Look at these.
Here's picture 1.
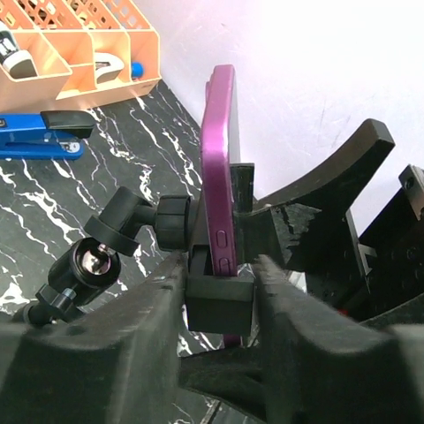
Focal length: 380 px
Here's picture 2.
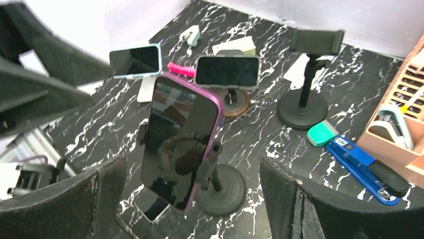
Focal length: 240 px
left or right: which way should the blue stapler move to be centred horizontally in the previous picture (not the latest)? Right.
